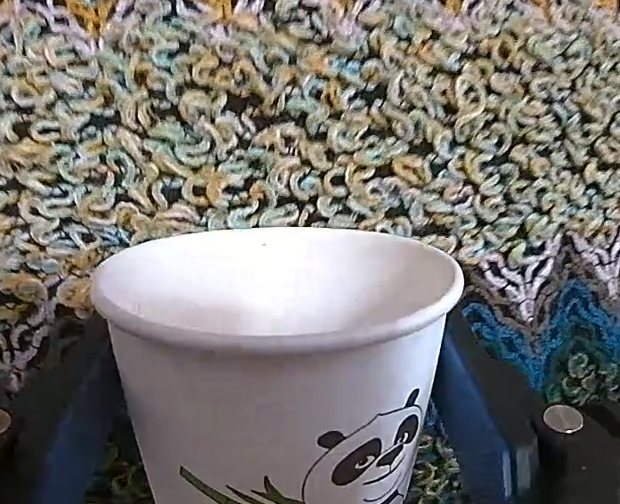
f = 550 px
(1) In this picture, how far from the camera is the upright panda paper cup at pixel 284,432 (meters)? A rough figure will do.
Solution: 0.08 m
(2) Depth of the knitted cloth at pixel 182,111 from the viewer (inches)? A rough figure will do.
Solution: 6 in
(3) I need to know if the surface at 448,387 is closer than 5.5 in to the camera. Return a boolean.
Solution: true
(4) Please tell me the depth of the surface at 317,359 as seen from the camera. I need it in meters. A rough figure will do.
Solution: 0.08 m
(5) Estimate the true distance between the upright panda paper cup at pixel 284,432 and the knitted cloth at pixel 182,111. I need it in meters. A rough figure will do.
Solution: 0.10 m
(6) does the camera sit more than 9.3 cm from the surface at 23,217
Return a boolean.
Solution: true
